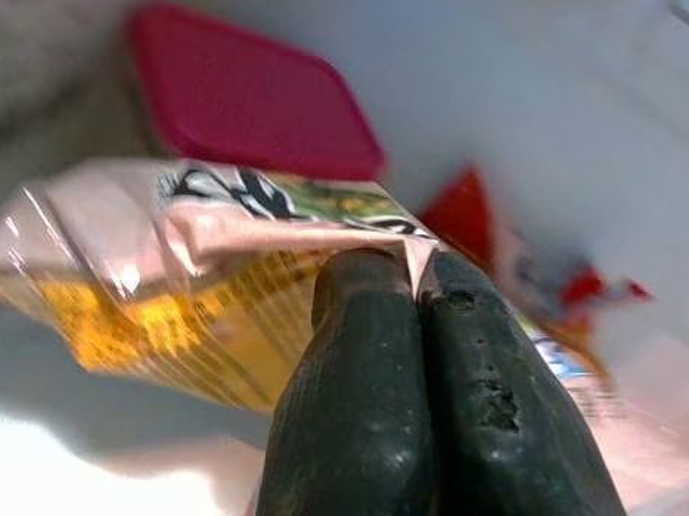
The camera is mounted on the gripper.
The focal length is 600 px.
<question>Depth difference? the point at (469, 185) vs. the point at (177, 137). Report lengths in centimeters. No need to be exact. Reply in plain English.</question>
<answer>by 10 centimeters</answer>
<question>quick q: the point at (189, 305) under 6 centimeters from the cam?</question>
<answer>No.</answer>
<question>Which of the point at (239, 276) and the point at (437, 466) is at the front, depth-wise? Reply in plain English.</question>
<answer>The point at (437, 466).</answer>
<question>how far the point at (366, 291) from the point at (437, 466)
Report lengths in centimeters. No need to be exact. Reply in plain English.</question>
<answer>Straight line: 2 centimeters.</answer>
<question>depth of the point at (366, 291)
Report lengths in centimeters. No need to be exact. Reply in plain English.</question>
<answer>Looks like 8 centimeters.</answer>
<question>Distance from the point at (177, 137) to the point at (481, 350) (centimeters)? No need to be exact. Reply in plain English.</question>
<answer>~11 centimeters</answer>
<question>What's the depth of the point at (481, 350) in this frame (centimeters)? No need to be exact. Reply in plain English.</question>
<answer>7 centimeters or so.</answer>
